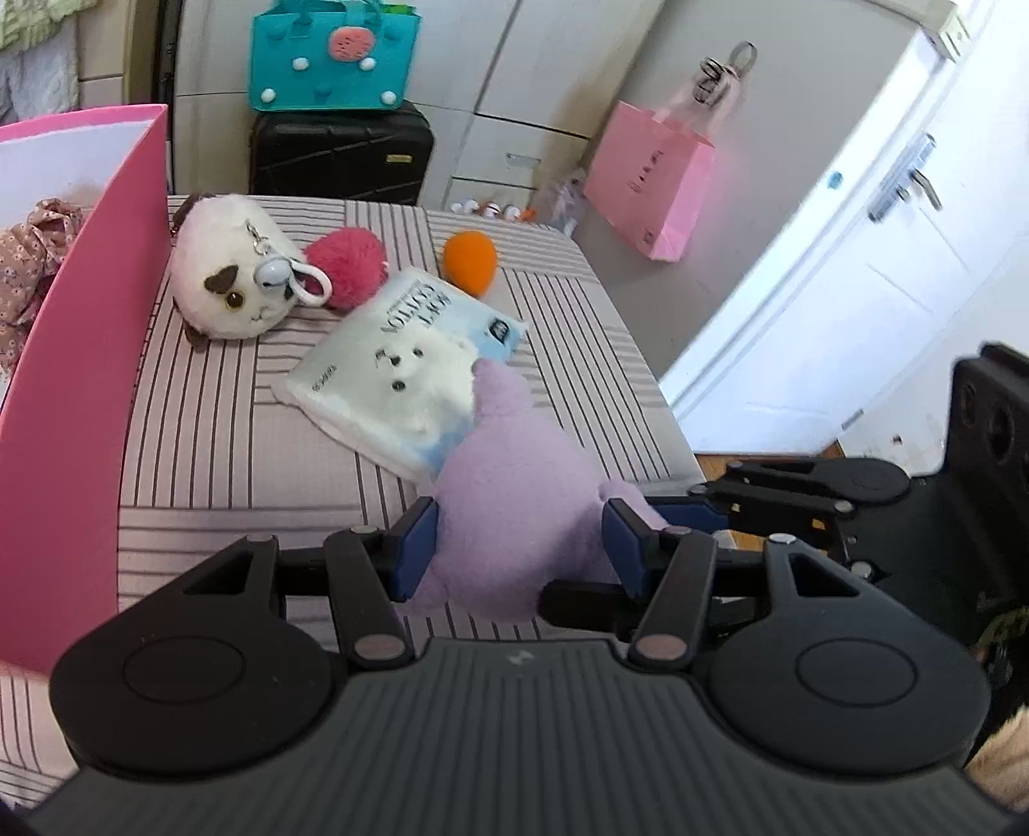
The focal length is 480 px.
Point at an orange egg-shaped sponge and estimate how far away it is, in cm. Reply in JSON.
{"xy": [469, 253], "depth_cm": 31.3}
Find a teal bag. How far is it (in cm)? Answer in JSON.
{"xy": [316, 53], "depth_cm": 58.3}
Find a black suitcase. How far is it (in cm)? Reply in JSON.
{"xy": [359, 155], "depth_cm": 73.9}
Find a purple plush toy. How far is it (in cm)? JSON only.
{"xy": [519, 494], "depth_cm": 14.9}
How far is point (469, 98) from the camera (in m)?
0.917
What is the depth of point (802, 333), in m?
0.882
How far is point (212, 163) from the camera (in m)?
0.794
